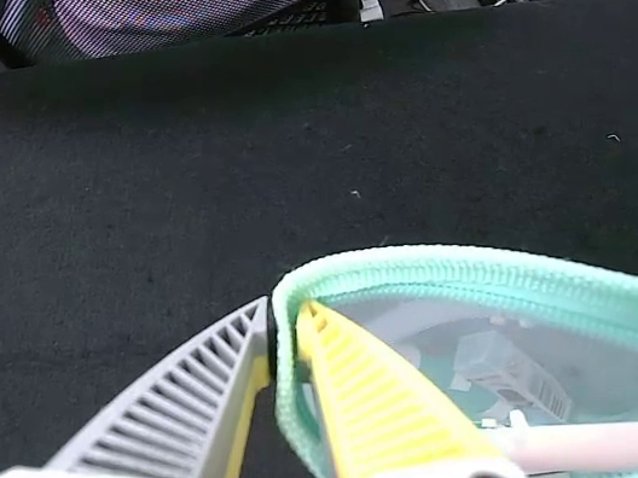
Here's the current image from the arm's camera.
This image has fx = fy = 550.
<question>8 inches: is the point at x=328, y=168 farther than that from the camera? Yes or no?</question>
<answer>yes</answer>
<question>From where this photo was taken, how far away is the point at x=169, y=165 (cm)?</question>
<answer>33.5</answer>
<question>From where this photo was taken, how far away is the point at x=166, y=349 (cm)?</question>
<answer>29.2</answer>
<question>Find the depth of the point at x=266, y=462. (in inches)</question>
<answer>10.6</answer>
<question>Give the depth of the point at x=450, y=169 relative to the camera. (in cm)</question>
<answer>31.9</answer>
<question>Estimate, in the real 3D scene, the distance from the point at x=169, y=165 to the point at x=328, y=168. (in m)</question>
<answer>0.098</answer>
